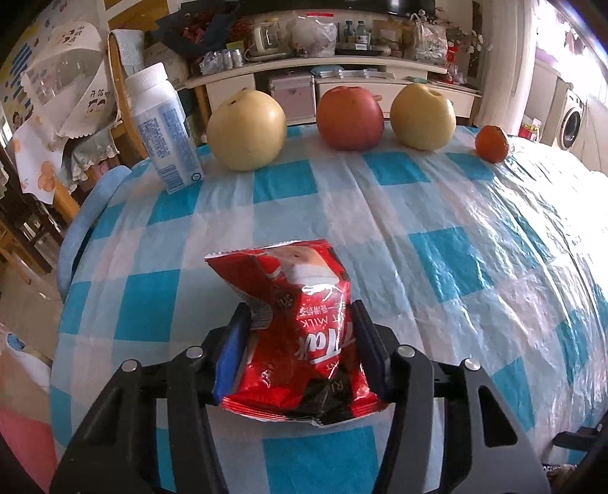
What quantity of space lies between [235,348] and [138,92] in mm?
215

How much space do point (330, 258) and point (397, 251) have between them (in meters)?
0.059

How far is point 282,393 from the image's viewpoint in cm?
8.2

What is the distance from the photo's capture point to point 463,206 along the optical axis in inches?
6.72

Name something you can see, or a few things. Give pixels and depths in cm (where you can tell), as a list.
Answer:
- blue-and-white checked tablecloth [456, 236]: 15.3 cm
- crumpled red snack wrapper [300, 323]: 9.0 cm
- small tangerine [492, 144]
- red apple [349, 118]: 19.6 cm
- white milk bottle [163, 129]: 16.4 cm

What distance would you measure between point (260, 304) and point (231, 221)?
0.096 metres

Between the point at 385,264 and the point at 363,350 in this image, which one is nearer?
the point at 363,350

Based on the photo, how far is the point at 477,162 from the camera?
214mm

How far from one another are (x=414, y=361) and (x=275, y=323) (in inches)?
2.38

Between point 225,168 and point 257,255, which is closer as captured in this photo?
point 257,255

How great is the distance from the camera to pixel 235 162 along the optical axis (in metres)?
0.207

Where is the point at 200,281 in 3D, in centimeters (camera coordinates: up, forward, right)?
(-2.3, 14.8, -6.8)

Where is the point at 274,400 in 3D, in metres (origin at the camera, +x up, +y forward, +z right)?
(-0.061, 0.079, -0.011)

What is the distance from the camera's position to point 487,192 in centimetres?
18.1

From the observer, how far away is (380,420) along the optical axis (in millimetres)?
88

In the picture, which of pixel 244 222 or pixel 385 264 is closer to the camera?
pixel 385 264

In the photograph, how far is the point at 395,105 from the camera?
0.209m

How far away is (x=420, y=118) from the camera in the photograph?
0.194 m
